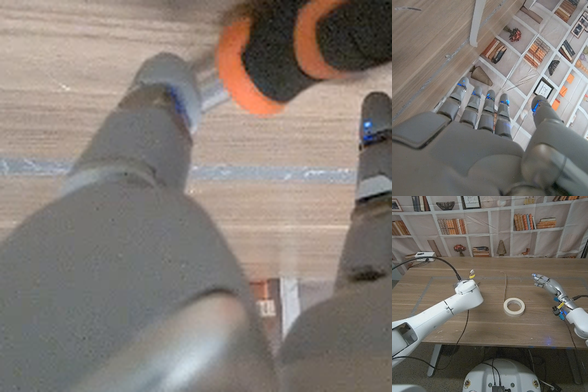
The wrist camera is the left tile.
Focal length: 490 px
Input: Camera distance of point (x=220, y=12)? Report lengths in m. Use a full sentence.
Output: Measured from the camera, point (x=220, y=12) is 0.170 m away.
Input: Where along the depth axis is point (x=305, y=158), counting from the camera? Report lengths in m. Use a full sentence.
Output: Seen from the camera, point (x=305, y=158) lies at a depth of 0.269 m.
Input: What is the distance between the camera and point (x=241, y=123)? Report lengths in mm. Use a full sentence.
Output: The distance between the lens and point (x=241, y=123) is 238 mm.
